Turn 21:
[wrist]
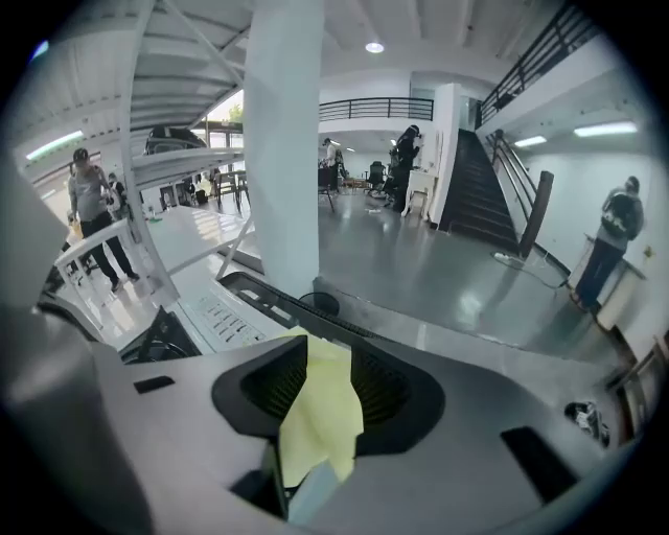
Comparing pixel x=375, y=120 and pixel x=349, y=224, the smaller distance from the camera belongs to pixel x=349, y=224.
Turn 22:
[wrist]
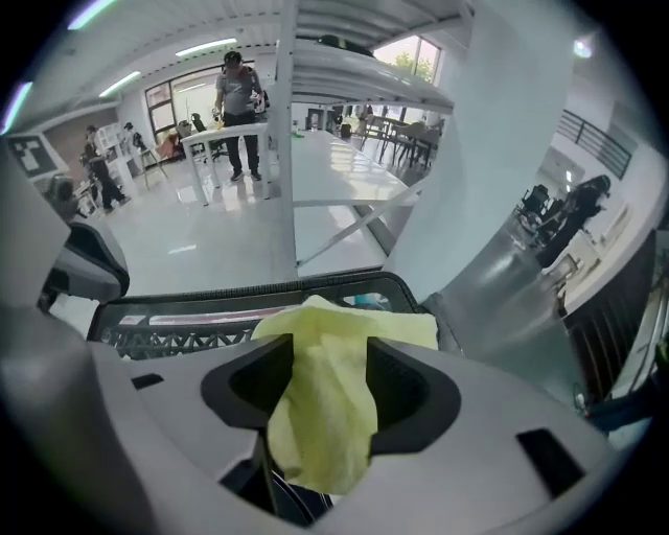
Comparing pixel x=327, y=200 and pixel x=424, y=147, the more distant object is pixel x=424, y=147.
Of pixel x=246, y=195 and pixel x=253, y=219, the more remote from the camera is pixel x=246, y=195.
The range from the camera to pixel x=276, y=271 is 104 centimeters.
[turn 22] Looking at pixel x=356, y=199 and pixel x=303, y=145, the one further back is pixel x=303, y=145.
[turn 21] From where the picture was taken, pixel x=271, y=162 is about 54 centimeters away.
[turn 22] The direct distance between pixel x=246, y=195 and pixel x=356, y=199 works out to 163 centimeters.
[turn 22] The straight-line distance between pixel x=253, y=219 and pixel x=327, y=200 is 112 centimeters.
